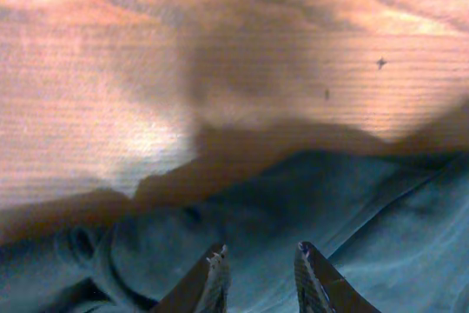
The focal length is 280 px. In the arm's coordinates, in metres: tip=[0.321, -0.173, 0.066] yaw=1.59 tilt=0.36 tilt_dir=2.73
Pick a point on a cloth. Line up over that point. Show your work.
Cloth: pixel (419, 222)
Spot straight below the gripper: (243, 204)
Gap right in the picture ≈ 0.100 m
Gap up in the picture ≈ -0.011 m
Picture right, in the arm's axes = (cos(yaw), sin(yaw)) = (cos(1.59), sin(1.59)) = (-0.019, 1.000)
Picture up, in the arm's axes = (-sin(yaw), cos(yaw)) = (-1.000, -0.019)
Move = gap right × picture right + gap up × picture up = 0.100 × (-0.019, 1.000) + (-0.011) × (-1.000, -0.019) = (0.009, 0.100) m
Goal = tip + move = (0.321, -0.173) + (0.009, 0.100) = (0.330, -0.073) m
Distance to move = √(0.009² + 0.100²) = 0.100 m
Already lined up (within 0.02 m)? 0.100 ≥ 0.02, so no
